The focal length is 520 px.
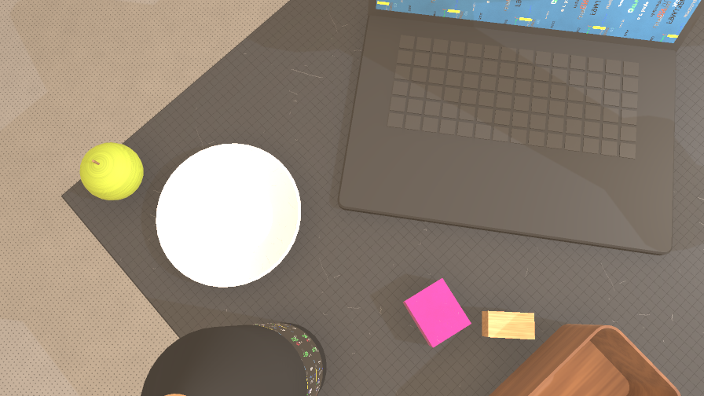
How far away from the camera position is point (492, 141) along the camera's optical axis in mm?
556

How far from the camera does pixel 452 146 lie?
1.825ft

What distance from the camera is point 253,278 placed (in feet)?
1.71

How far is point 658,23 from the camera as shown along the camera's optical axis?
54.7 centimetres

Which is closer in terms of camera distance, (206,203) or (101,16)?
(206,203)

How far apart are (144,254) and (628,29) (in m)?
0.57

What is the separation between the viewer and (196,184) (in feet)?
1.84

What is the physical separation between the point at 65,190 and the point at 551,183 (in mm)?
1162

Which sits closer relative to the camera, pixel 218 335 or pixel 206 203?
pixel 218 335

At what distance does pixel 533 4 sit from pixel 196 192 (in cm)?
41.5

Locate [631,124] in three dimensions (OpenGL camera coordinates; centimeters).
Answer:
(29.9, 7.9, -55.3)

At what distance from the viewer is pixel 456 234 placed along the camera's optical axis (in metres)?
0.55

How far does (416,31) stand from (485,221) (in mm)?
230

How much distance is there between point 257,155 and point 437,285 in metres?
0.23

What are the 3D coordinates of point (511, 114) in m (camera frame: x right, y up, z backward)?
(0.173, 0.091, -0.562)

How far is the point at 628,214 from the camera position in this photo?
20.94 inches

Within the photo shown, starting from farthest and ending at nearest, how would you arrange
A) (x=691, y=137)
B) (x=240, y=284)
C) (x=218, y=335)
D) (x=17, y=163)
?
1. (x=17, y=163)
2. (x=691, y=137)
3. (x=240, y=284)
4. (x=218, y=335)

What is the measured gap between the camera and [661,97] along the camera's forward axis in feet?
1.83

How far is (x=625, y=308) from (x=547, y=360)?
0.12m

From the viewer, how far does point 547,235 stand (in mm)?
531

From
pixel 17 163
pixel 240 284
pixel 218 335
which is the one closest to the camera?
pixel 218 335

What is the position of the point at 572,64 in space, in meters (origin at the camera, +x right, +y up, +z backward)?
(0.243, 0.147, -0.570)
